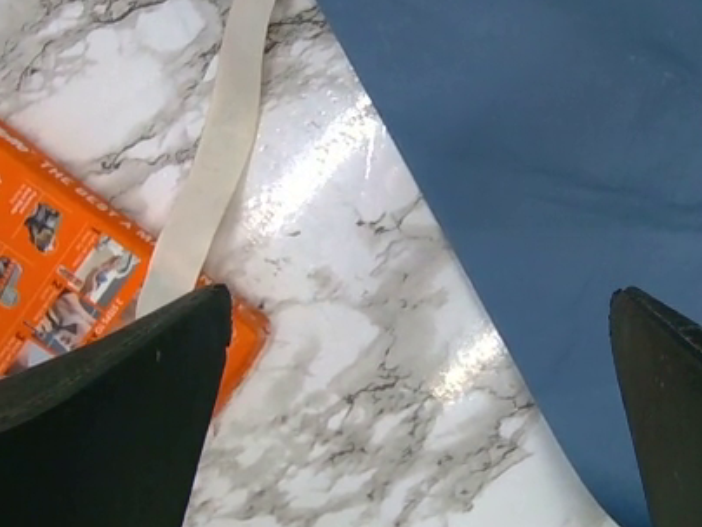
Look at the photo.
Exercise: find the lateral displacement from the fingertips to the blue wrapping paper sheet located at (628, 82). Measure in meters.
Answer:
0.095 meters to the right, more or less.
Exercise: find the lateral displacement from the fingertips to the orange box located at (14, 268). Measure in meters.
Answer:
0.195 meters to the left, more or less.
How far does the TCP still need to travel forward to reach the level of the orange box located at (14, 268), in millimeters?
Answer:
Still 102 millimeters.
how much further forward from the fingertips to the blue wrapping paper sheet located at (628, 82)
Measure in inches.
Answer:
That'd be 7.1 inches.
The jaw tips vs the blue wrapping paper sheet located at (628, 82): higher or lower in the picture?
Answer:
In the picture, the jaw tips appear lower than the blue wrapping paper sheet located at (628, 82).
